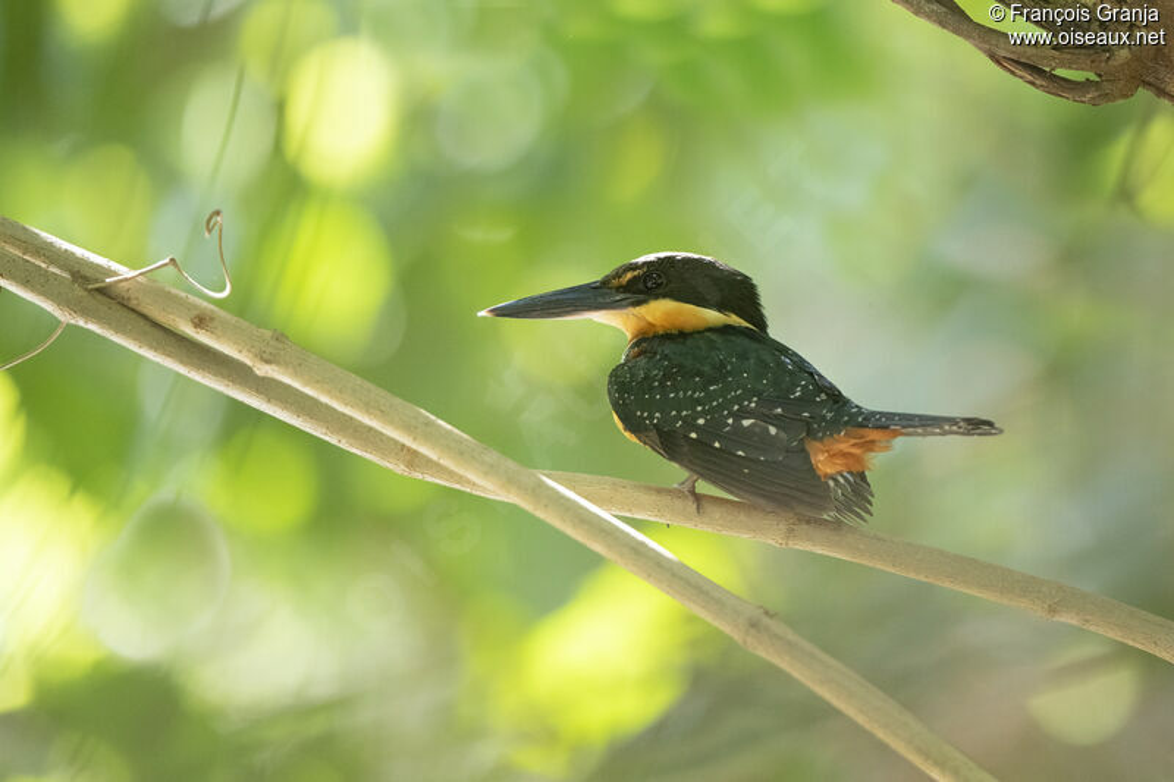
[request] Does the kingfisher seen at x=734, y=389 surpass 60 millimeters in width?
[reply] no
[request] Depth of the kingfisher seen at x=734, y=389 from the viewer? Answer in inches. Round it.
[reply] roughly 14 inches
